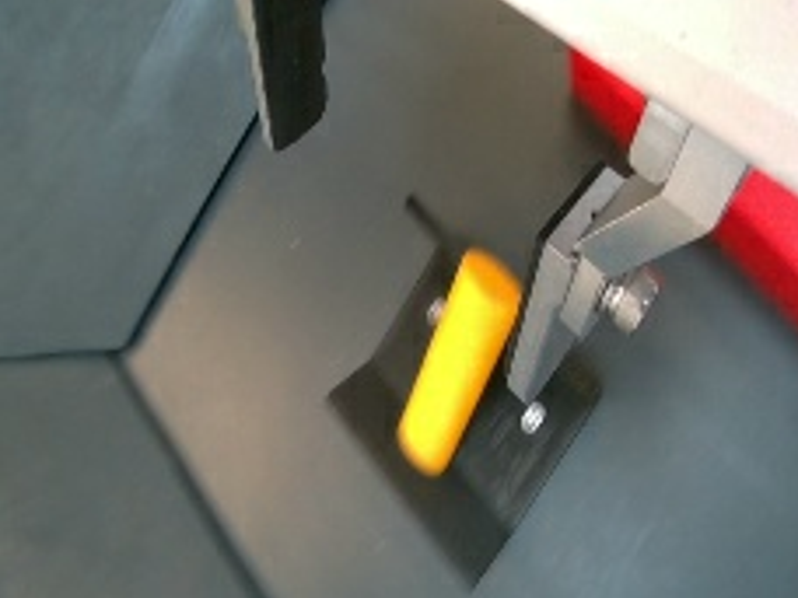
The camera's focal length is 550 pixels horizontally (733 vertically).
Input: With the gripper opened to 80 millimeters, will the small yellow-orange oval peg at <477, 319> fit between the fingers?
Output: Yes
